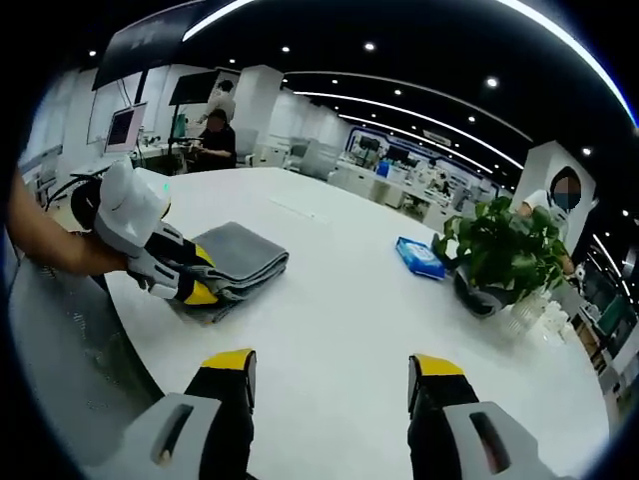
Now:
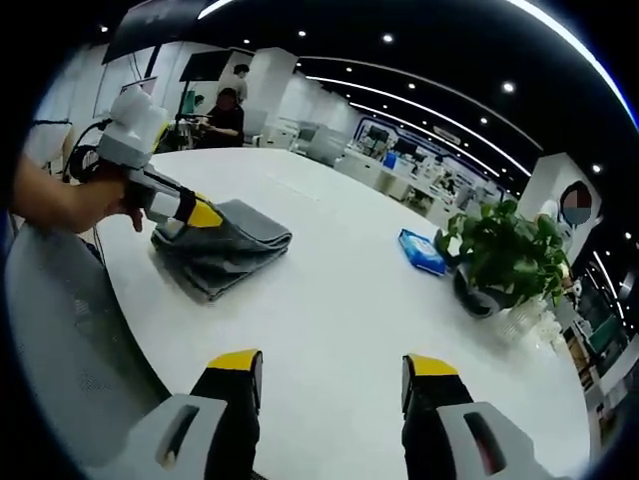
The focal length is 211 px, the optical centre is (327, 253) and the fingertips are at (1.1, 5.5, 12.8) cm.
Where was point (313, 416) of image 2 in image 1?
[314, 424]
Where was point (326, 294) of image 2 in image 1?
[327, 308]
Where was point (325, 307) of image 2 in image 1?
[326, 321]
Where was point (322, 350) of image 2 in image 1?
[324, 361]
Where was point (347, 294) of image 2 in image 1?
[347, 306]
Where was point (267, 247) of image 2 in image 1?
[264, 270]
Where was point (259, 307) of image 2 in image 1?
[260, 325]
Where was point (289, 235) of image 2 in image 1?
[285, 255]
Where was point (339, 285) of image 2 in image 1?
[339, 298]
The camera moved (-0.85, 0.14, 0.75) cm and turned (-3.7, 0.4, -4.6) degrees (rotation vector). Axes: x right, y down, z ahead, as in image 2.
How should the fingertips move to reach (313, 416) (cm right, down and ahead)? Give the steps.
Match in image 1: (314, 424)
Lens distortion: too large to triangulate
Depth by eye: about 17.0 cm
Right of the camera: about -1.5 cm
Down from the camera: about 16.9 cm
From the fingertips = (right, down, depth) - fingertips = (-1.5, 16.9, 17.0) - (1.1, 5.5, 12.8) = (-2.6, 11.4, 4.2) cm
Is that point where the fingertips would close? no
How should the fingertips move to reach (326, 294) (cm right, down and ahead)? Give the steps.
Match in image 1: (327, 308)
Lens distortion: small
Corrected for the turn = (327, 308) rotated by (3.7, -0.4, 4.6) degrees = (322, 293)
Parallax in x = 322 - 326 = -4 px, too small to triangulate
Depth by eye: about 33.1 cm
Right of the camera = (x - centre x) * depth / focal length = (326 - 327) * 33.1 / 211 = -0.2 cm
Down from the camera = (y - centre y) * depth / focal length = (294 - 253) * 33.1 / 211 = 6.4 cm
From the fingertips = (right, down, depth) - fingertips = (-0.2, 6.4, 33.1) - (1.1, 5.5, 12.8) = (-1.3, 0.9, 20.3) cm
Is that point where the fingertips would close? no
